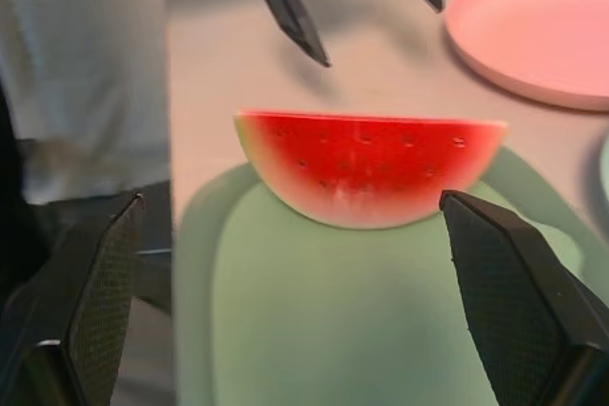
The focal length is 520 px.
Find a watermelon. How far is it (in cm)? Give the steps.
Location: (366, 173)
Opposite edges: (254, 167), (480, 177)
Size in the image = sqrt((480 - 254)^2 + (177 - 167)^2) = 226 px
Actual size ≈ 11.1 cm
Depth = focal length * actual size / size in the image = 520 * 11.1 / 226 = 25.5 cm
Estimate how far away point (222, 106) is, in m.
0.38
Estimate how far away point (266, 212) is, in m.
0.29
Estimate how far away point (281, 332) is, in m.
0.24
